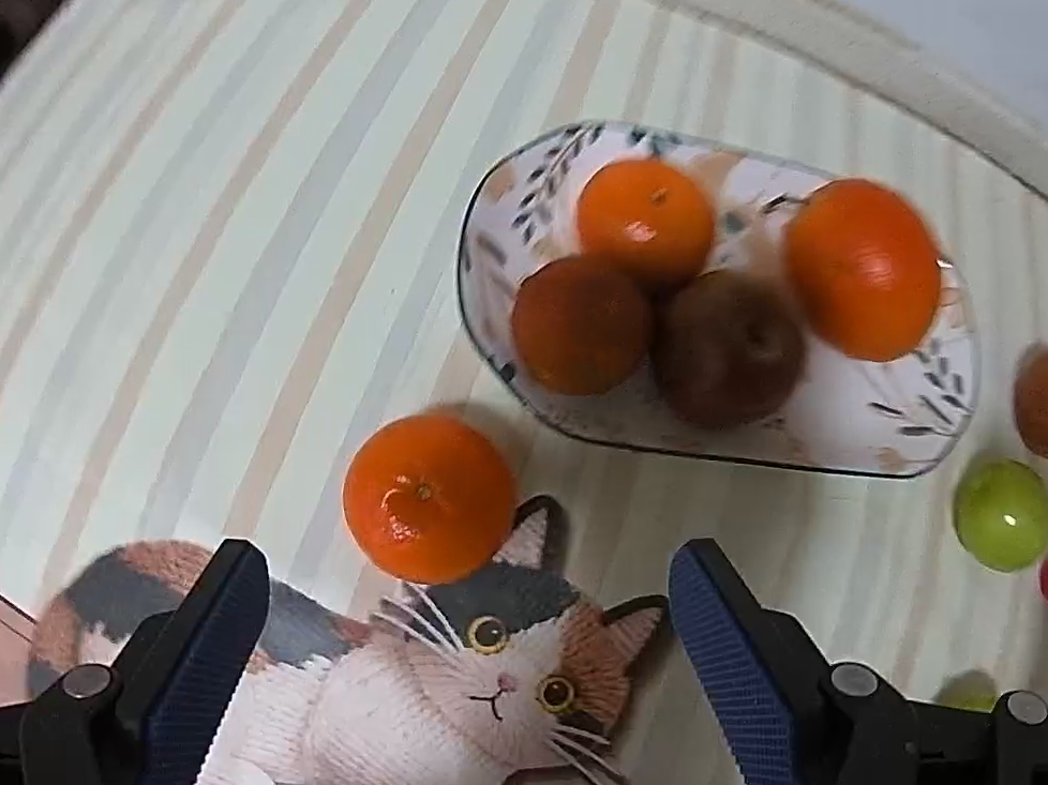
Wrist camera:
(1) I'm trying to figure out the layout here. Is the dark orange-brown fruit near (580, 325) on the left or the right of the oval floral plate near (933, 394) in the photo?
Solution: left
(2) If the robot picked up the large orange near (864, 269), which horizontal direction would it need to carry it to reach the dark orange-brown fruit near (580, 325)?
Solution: left
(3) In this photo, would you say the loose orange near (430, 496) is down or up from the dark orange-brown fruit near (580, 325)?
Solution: down
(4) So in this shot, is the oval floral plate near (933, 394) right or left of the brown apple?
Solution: right
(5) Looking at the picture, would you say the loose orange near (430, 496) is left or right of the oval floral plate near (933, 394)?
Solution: left
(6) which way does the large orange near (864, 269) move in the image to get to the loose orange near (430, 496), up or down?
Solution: down
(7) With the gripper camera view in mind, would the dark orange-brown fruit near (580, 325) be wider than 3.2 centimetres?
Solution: yes
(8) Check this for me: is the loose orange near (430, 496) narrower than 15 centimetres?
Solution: yes
